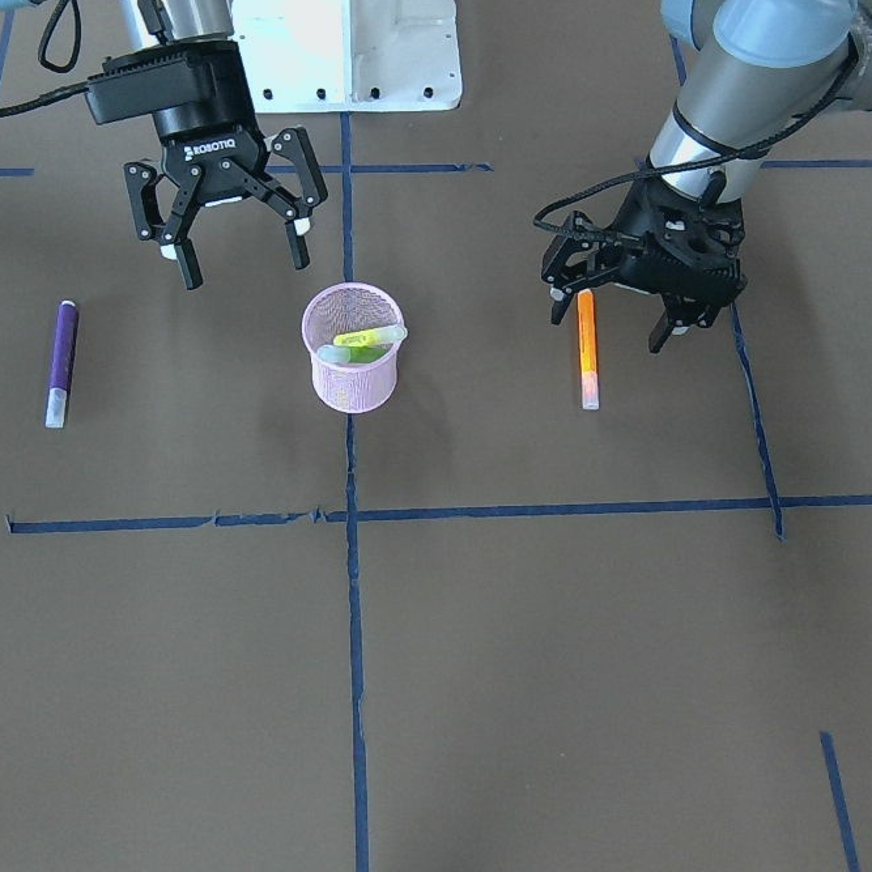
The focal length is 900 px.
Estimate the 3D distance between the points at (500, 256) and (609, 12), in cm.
39.2
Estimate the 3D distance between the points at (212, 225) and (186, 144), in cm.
28.8
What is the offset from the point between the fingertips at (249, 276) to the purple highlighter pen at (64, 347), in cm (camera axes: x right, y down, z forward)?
-20.9, 4.5, 16.1
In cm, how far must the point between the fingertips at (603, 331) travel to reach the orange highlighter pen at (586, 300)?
13.9
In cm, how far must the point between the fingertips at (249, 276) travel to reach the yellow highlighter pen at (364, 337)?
15.0
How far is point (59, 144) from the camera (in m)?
0.992
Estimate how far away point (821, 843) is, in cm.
72.9
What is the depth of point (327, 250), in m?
0.953
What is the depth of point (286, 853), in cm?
72.2
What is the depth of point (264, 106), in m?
1.017
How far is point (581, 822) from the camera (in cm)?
73.6
